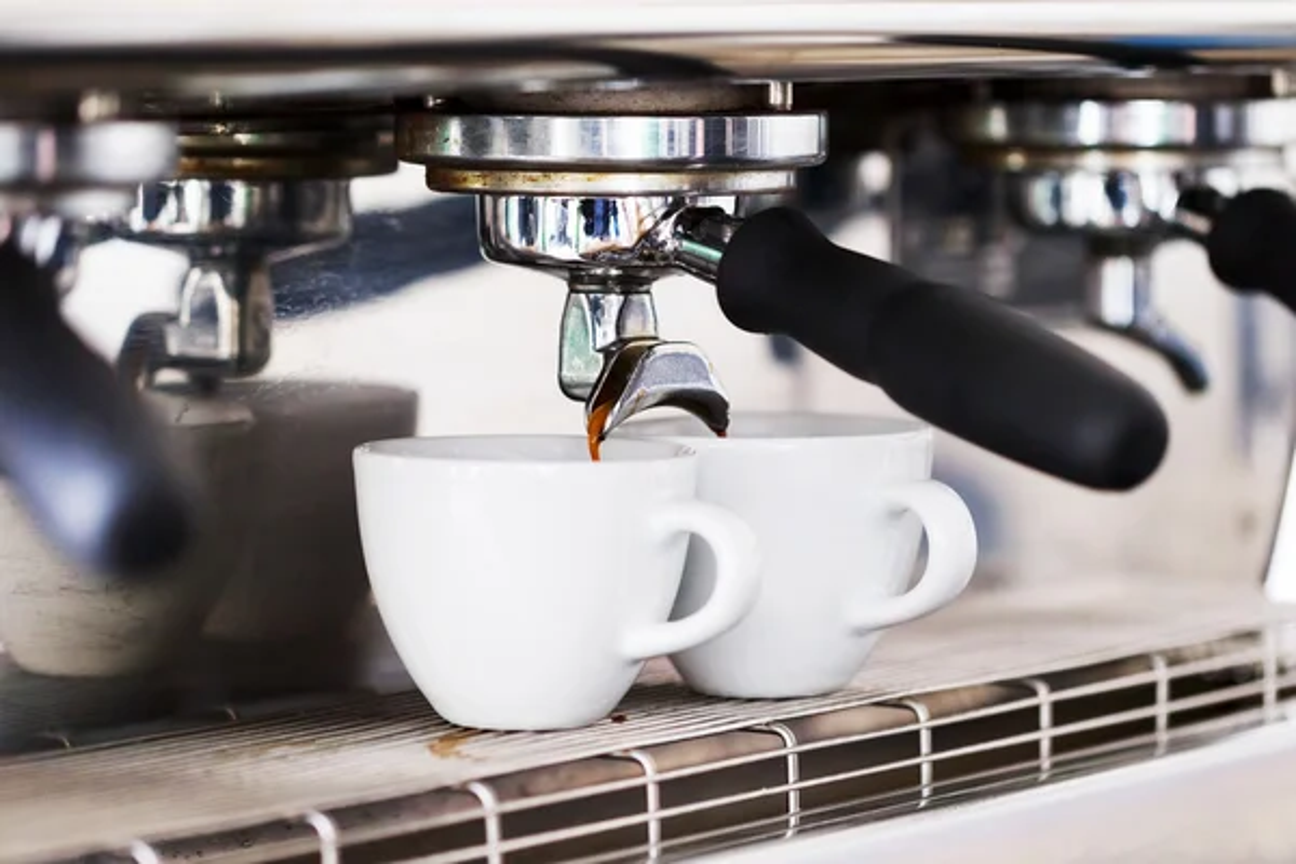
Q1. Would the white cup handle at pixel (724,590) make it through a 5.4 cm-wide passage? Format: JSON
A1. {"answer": true}

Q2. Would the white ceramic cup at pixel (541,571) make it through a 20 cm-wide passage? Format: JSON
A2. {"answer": true}

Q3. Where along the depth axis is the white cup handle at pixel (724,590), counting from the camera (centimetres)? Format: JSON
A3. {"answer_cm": 74.2}

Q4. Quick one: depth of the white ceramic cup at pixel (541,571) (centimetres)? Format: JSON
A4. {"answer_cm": 73.3}

